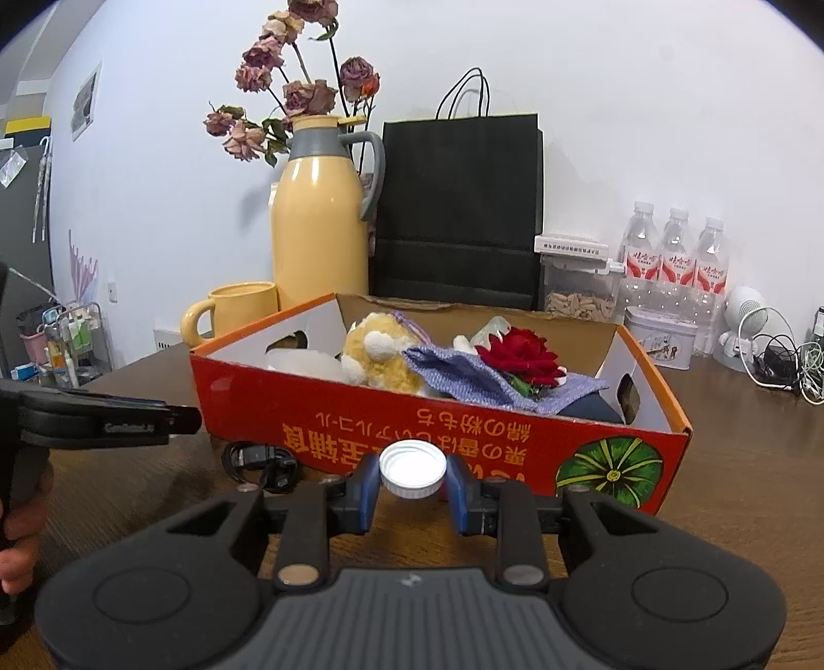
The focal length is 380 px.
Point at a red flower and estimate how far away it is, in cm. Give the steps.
Location: (519, 354)
Endpoints: (490, 341), (563, 370)
Apparent size = √((563 - 490)² + (370 - 341)²) = 79 px
True size ≈ 5.2 cm
Distance from the camera = focal length × true size / apparent size = 380 × 5.2 / 79 = 25.0 cm
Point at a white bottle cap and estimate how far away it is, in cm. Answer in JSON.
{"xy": [413, 466], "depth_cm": 13.3}
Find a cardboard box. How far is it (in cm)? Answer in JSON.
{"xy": [330, 424], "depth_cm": 22.1}
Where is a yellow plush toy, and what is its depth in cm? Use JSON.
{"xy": [373, 361], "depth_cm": 25.9}
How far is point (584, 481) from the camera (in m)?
0.18
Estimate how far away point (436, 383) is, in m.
0.22
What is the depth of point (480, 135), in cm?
46.8
